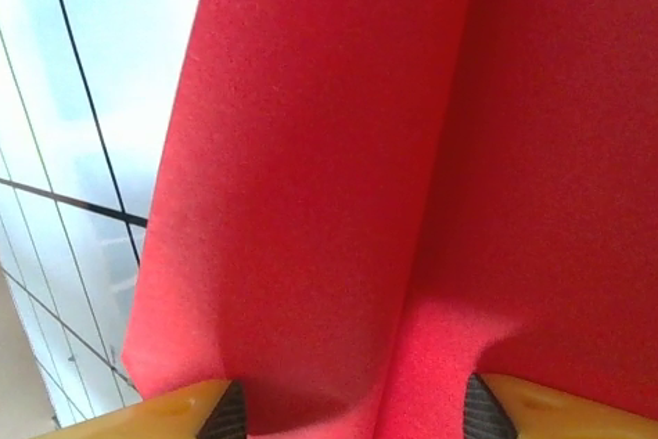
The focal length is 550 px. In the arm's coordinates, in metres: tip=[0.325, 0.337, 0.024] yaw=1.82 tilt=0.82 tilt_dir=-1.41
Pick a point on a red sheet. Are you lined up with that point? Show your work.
Red sheet: pixel (596, 259)
Going straight down, the gripper lands at: (356, 404)
Offset right in the picture: about 0.028 m
Offset up in the picture: about 0.033 m
Picture right, in the arm's axes = (cos(yaw), sin(yaw)) = (cos(1.82), sin(1.82)) = (-0.247, 0.969)
Picture up, in the arm's axes = (-sin(yaw), cos(yaw)) = (-0.969, -0.247)
Move = offset right * picture right + offset up * picture up = 0.028 * (-0.247, 0.969) + 0.033 * (-0.969, -0.247) = (-0.039, 0.019) m
Target = tip + move = (0.325, 0.337) + (-0.039, 0.019) = (0.286, 0.356) m
Length of the move = sqrt((-0.039)^2 + 0.019^2) = 0.043 m
Lined up (within 0.02 m)? 0.043 >= 0.02, so no
